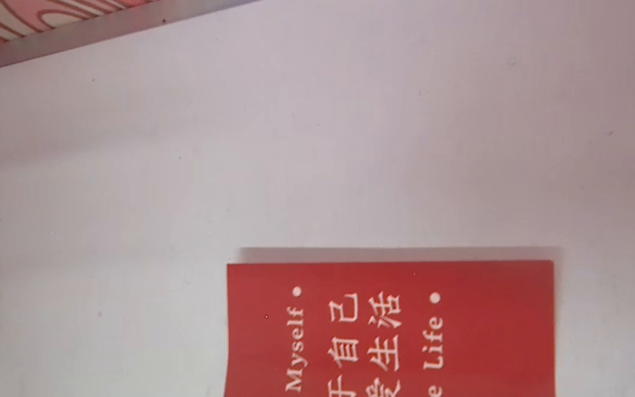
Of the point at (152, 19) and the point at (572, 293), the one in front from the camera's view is the point at (572, 293).
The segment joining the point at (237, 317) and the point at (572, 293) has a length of 149 millimeters.
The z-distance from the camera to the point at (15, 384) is 284 millimeters.
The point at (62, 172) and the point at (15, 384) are 125 millimeters apart.
